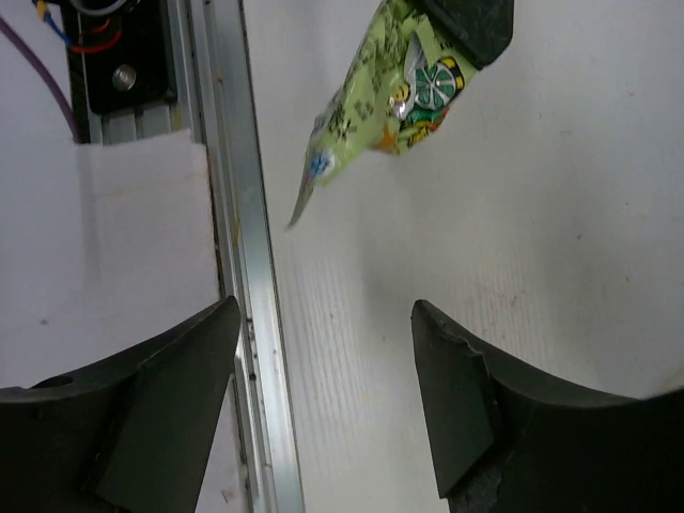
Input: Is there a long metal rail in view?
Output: Yes, there is.
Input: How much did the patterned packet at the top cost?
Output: Can't tell from the photo.
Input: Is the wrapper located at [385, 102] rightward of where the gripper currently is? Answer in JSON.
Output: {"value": true}
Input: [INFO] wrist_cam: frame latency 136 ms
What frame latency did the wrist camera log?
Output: The logged frame latency was 136 ms.
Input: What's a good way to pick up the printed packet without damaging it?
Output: Grip it gently, since its thin packaging could crease or tear.
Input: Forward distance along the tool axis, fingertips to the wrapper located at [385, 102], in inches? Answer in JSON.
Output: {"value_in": 1.5}
